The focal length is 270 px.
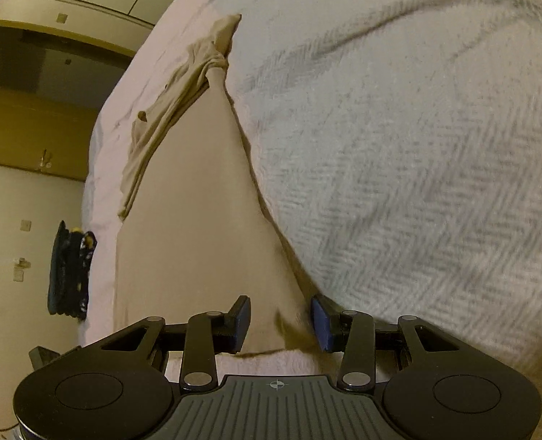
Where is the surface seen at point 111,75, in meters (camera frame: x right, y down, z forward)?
(-1.934, -1.803, 2.525)

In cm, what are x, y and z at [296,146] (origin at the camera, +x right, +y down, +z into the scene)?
(1.8, -5.1, 18.3)

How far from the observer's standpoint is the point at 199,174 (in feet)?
0.922

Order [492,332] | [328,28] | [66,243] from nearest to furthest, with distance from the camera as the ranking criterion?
[492,332], [328,28], [66,243]

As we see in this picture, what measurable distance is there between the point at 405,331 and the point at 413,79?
133mm

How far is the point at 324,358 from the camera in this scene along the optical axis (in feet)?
0.427

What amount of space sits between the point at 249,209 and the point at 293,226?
4.3 centimetres

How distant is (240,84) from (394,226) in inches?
8.27

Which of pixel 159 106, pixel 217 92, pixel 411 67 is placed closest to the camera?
pixel 411 67

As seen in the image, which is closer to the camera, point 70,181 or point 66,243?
point 66,243

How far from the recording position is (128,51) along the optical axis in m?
1.740

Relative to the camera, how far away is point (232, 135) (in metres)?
0.236

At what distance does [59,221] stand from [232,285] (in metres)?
2.235

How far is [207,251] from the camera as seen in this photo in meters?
0.243

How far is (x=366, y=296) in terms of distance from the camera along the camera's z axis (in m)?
0.132

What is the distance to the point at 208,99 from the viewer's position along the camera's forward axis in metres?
0.300

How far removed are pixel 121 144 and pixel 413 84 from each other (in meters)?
0.819

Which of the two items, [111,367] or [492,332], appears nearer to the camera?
[111,367]

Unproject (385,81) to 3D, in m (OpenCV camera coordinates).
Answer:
(0.069, -0.085, 0.137)

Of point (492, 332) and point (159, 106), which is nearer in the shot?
point (492, 332)

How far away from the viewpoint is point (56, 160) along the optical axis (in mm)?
1733

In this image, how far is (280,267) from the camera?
0.170 meters

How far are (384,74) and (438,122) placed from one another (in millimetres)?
50
